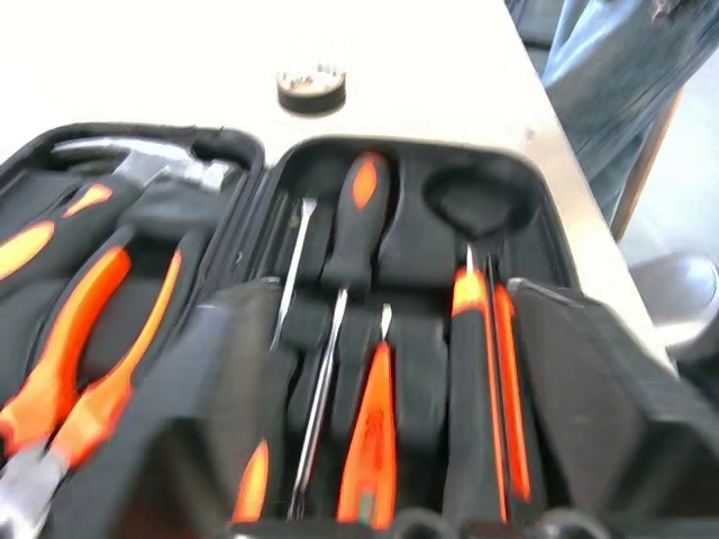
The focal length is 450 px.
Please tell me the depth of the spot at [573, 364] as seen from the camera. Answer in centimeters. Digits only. 7.4
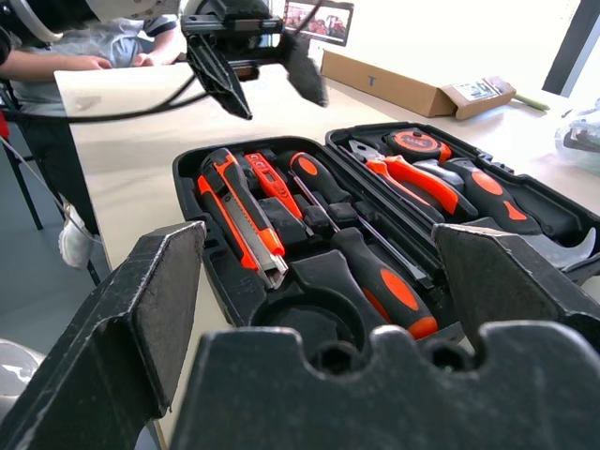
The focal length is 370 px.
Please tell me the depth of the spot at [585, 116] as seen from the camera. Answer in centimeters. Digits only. 40.7
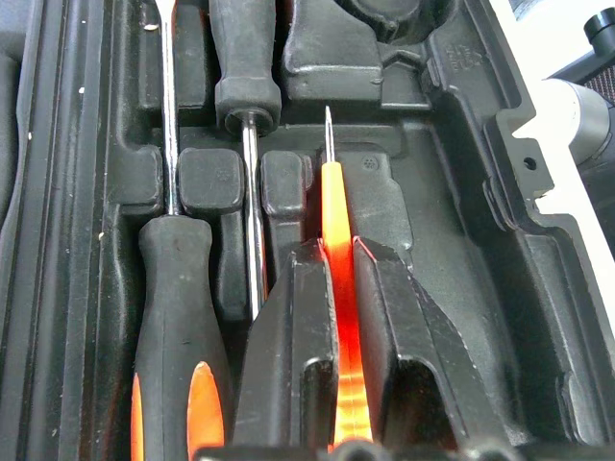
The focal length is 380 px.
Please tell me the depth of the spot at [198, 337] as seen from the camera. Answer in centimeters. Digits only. 9.7
